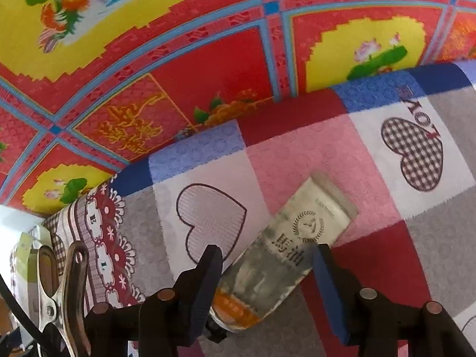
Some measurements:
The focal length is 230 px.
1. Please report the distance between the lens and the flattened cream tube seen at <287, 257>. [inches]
4.6 inches
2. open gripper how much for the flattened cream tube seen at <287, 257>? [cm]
3.4 centimetres
